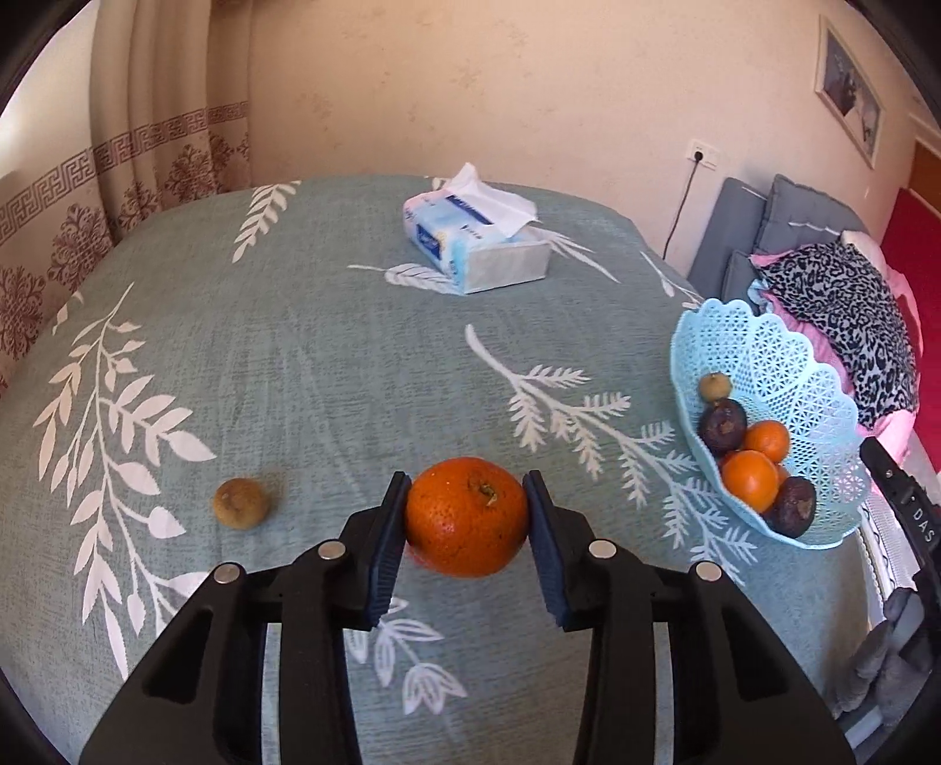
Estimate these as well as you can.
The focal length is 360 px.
- If the light blue lattice basket at column 759, row 365 must end up exactly halfway across the photo, which way does it travel, left or right? Return JSON.
- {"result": "left"}
- Suppose a sound pulse were emitted from the camera. Which would it hit later, the tissue pack or the orange at column 465, row 508? Return JSON.
- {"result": "the tissue pack"}
- Towing the orange at column 465, row 508 and the tissue pack away from the lens together, is the tissue pack the trailing one? Return JSON.
- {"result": "no"}
- Reading the image line by line, starting at the top like a page of text, which of the orange at column 465, row 508 or the tissue pack comes earlier? Return JSON.
- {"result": "the tissue pack"}
